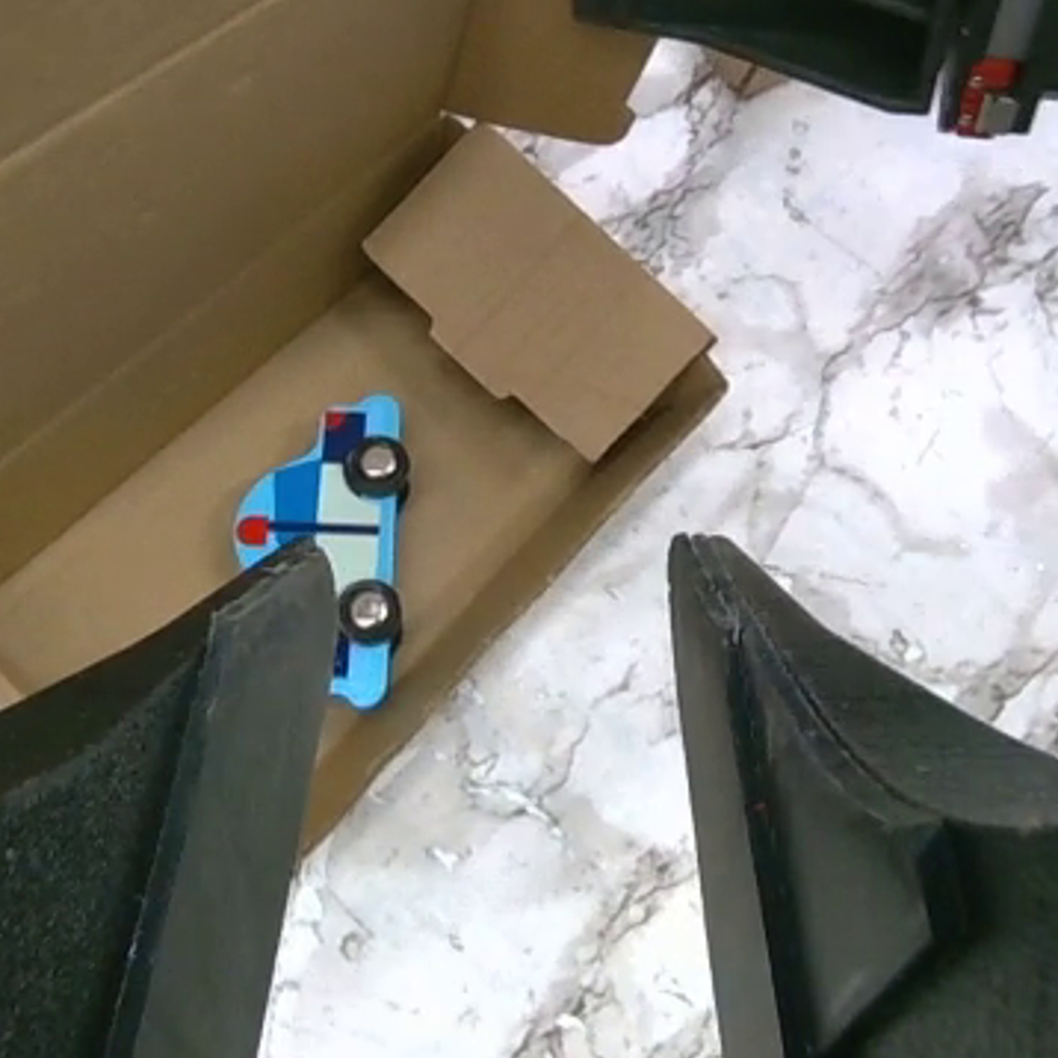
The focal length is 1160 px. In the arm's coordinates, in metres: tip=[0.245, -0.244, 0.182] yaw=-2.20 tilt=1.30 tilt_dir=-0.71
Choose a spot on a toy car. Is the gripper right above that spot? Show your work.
Toy car: at (341, 497)
Where the gripper would land: (361, 735)
Error right in the picture ≈ -0.009 m
Error up in the picture ≈ 0.058 m
Picture right, in the arm's axes = (cos(yaw), sin(yaw)) = (cos(-2.20), sin(-2.20)) = (-0.589, -0.808)
Picture up, in the arm's axes = (-sin(yaw), cos(yaw)) = (0.808, -0.589)
Move = error right × picture right + error up × picture up = -0.009 × (-0.589, -0.808) + 0.058 × (0.808, -0.589) = (0.052, -0.027) m
Goal = tip + move = (0.245, -0.244) + (0.052, -0.027) = (0.297, -0.271) m
Distance to move = √(0.052² + (-0.027)²) = 0.059 m
Lined up (within 0.02 m)? 0.059 ≥ 0.02, so no
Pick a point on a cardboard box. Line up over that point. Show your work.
Cardboard box: at (31, 193)
Where the gripper would land: (361, 735)
Error right in the picture ≈ -0.072 m
Error up in the picture ≈ 0.067 m
Picture right, in the arm's axes = (cos(yaw), sin(yaw)) = (cos(-2.20), sin(-2.20)) = (-0.589, -0.808)
Picture up, in the arm's axes = (-sin(yaw), cos(yaw)) = (0.808, -0.589)
Move = error right × picture right + error up × picture up = -0.072 × (-0.589, -0.808) + 0.067 × (0.808, -0.589) = (0.097, 0.019) m
Goal = tip + move = (0.245, -0.244) + (0.097, 0.019) = (0.342, -0.225) m
Distance to move = √(0.097² + 0.019²) = 0.099 m
Lined up to begin with (within 0.02 m)? 0.099 ≥ 0.02, so no
